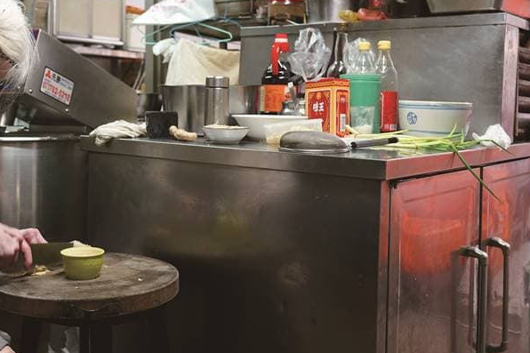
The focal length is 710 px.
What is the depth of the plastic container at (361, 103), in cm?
231.4
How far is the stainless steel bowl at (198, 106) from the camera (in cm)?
243.8
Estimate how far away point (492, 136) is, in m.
2.322
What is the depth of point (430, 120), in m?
2.285
